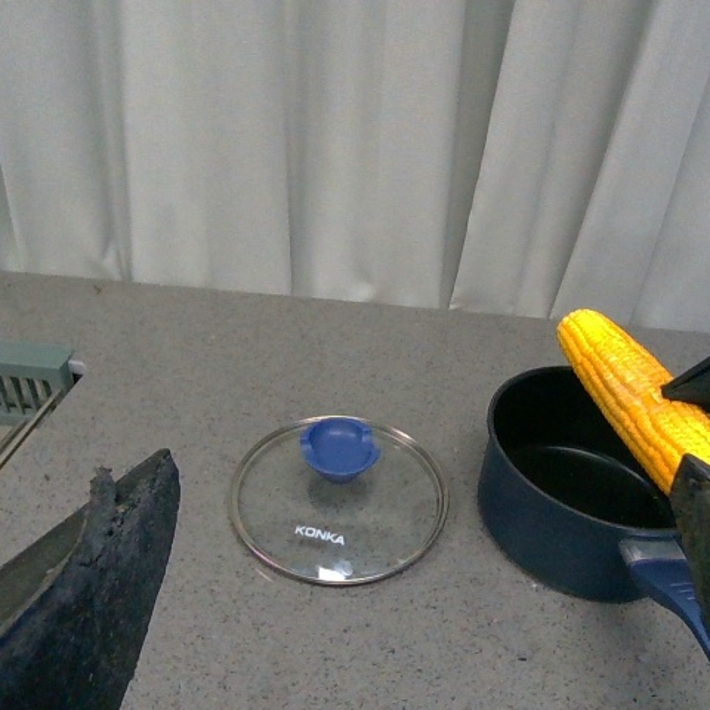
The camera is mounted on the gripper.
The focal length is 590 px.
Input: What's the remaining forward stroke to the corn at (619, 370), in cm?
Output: 23.0 cm
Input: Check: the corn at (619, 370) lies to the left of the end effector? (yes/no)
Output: no
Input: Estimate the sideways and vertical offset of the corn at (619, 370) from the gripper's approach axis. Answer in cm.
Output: right 14.4 cm, down 11.6 cm
